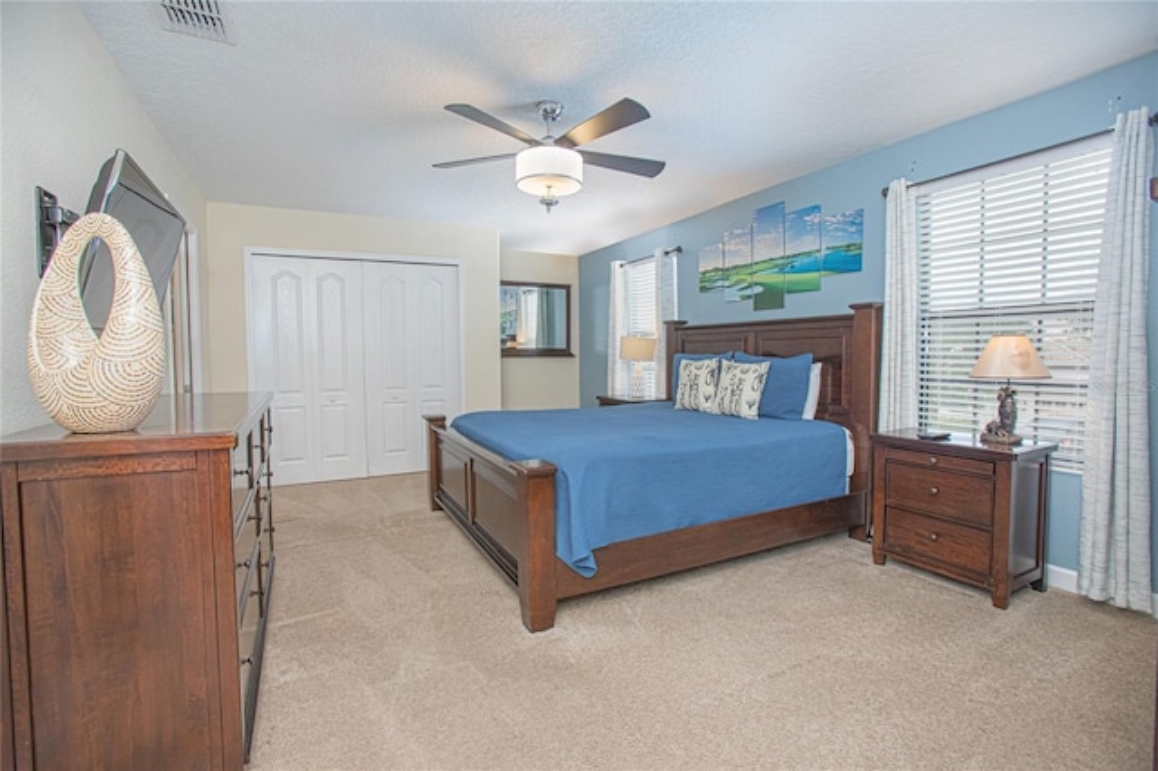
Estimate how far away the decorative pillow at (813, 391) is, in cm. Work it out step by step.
Endpoints: (819, 362), (807, 420)
True span ~ 40.8 cm
Apparent span = sqrt((819 - 807)**2 + (420 - 362)**2) = 59 px
Focal length ~ 560 px
Distance = focal length * true span / apparent span = 560 * 40.8 / 59 = 387.3 cm
